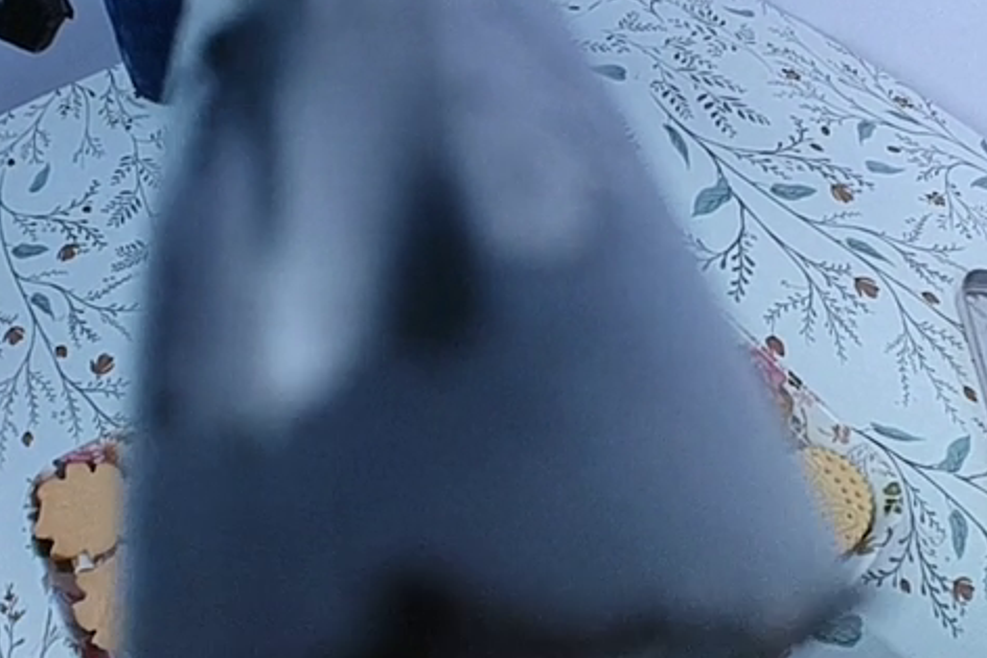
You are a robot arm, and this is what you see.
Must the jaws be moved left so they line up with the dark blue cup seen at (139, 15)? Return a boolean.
True
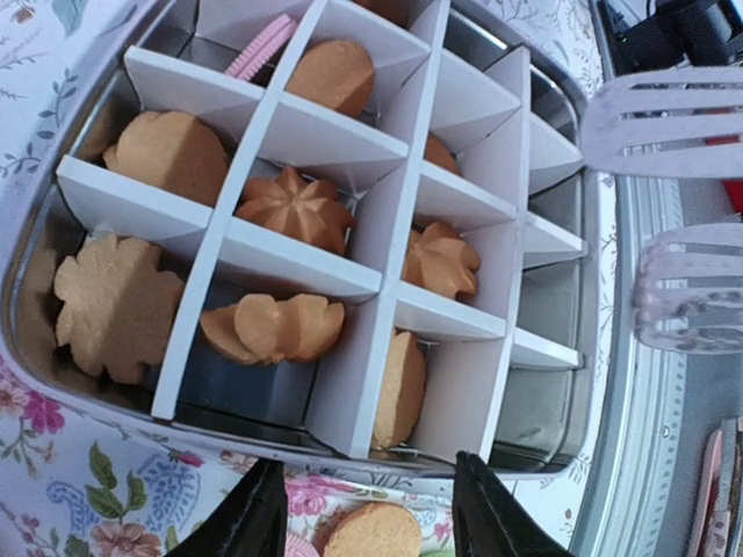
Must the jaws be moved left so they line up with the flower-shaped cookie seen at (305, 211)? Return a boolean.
True
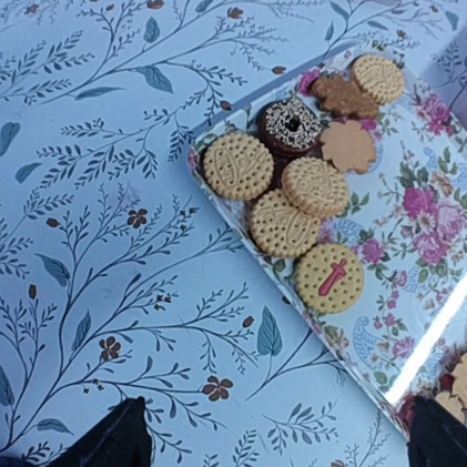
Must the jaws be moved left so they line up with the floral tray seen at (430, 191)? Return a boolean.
False
